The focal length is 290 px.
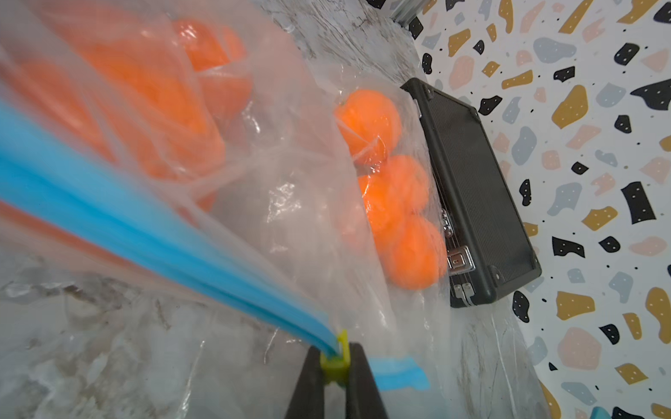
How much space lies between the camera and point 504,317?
45.7cm

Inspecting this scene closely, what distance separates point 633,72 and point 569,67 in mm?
77

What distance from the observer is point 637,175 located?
1.321 ft

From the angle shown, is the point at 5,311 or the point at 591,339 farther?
the point at 591,339

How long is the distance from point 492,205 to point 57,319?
1.522 feet

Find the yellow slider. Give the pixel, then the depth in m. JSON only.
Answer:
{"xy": [335, 364], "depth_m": 0.087}

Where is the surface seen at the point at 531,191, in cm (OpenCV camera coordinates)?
(34.0, -3.0, 49.7)

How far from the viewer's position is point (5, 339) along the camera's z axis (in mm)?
141

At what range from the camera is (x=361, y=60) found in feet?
1.460

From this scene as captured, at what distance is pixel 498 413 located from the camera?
0.361 metres

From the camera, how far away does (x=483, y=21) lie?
544 millimetres

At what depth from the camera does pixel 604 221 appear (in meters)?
0.431

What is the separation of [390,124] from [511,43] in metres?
0.400

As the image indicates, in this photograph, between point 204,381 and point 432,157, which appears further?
point 432,157

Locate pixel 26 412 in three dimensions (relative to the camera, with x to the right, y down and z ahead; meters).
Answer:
(-0.144, 0.088, 0.138)

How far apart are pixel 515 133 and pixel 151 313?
22.90 inches

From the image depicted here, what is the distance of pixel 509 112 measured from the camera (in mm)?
517

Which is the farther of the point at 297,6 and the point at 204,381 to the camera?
the point at 297,6
